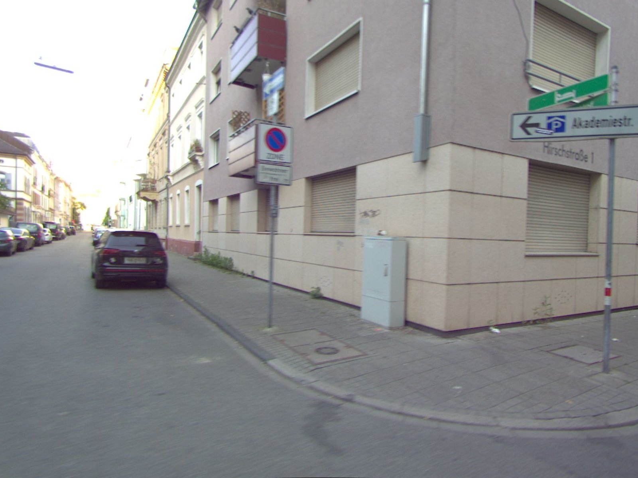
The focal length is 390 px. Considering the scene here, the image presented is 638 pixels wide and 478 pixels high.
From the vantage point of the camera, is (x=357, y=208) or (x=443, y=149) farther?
(x=357, y=208)

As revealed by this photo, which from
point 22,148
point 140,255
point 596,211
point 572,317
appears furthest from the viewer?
point 22,148

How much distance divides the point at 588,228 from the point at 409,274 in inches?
174

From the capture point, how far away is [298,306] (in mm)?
7865

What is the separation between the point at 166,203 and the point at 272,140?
2403cm

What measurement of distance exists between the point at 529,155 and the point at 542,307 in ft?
8.60

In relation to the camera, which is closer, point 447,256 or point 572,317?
point 447,256

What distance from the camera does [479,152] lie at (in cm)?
601

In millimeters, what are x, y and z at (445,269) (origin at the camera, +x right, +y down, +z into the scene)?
(1859, 437, 5755)

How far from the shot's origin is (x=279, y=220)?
10.8 m

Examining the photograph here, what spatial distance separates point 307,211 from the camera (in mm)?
9719

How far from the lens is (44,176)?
70.5 m

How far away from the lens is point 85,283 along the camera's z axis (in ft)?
35.1

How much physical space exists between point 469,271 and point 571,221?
11.1ft

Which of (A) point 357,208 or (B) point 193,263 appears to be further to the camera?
(B) point 193,263

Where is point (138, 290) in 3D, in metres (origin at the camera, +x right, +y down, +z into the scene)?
(-4.66, 1.28, 10.22)

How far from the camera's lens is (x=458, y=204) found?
5.81 meters

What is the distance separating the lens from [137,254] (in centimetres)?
1066

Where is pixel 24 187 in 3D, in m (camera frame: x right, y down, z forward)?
(-36.70, -6.23, 49.59)

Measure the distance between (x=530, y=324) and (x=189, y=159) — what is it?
1864 cm

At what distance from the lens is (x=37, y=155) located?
6020cm

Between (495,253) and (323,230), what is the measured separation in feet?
11.9

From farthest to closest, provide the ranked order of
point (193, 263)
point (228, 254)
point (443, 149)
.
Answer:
point (193, 263) → point (228, 254) → point (443, 149)
